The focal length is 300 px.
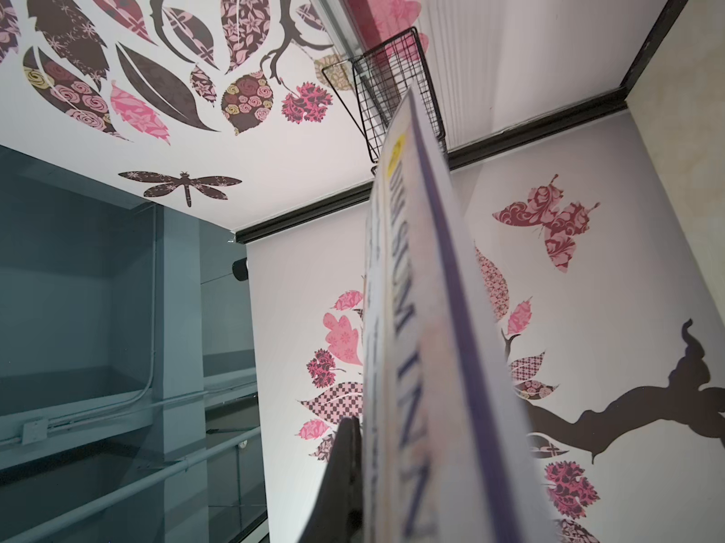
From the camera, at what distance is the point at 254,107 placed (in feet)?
1.569

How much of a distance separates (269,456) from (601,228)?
89.5 centimetres

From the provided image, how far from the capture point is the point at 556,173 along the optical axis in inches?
25.42

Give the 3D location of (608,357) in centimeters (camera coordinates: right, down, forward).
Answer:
(45.9, 14.9, 57.1)

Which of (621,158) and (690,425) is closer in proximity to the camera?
(690,425)

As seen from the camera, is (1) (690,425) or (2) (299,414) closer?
(1) (690,425)

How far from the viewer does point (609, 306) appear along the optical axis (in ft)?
1.901

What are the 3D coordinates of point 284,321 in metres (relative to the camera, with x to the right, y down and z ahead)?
(-0.208, 0.124, 0.814)

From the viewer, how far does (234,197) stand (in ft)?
2.352

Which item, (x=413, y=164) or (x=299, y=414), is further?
(x=299, y=414)

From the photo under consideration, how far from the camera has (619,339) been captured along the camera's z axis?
1.860 ft

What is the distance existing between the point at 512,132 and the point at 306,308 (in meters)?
0.617

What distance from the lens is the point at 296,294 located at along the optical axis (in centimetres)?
81.0

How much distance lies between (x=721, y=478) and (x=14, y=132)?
120.3cm

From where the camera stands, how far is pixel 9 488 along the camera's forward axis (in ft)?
6.535

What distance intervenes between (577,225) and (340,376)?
1.968 ft

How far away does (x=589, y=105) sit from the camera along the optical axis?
0.604 metres

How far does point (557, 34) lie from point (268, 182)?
0.575m

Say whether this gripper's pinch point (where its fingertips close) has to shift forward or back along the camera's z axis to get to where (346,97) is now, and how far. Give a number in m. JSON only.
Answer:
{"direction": "forward", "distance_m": 0.391}

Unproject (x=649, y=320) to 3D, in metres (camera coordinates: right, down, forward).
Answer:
(0.519, 0.083, 0.553)

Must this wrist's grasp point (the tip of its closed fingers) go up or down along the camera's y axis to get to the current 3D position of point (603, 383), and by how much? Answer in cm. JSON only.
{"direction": "down", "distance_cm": 14.5}

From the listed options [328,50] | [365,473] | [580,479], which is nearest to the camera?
[365,473]

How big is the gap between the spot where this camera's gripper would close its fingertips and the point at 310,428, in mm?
731

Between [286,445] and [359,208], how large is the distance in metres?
0.580

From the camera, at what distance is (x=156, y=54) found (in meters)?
0.376

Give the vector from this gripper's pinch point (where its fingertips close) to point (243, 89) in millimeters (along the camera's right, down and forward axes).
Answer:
(-178, -300, 347)

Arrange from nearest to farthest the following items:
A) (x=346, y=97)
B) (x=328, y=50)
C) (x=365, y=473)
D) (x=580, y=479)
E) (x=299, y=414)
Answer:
(x=365, y=473)
(x=328, y=50)
(x=346, y=97)
(x=580, y=479)
(x=299, y=414)
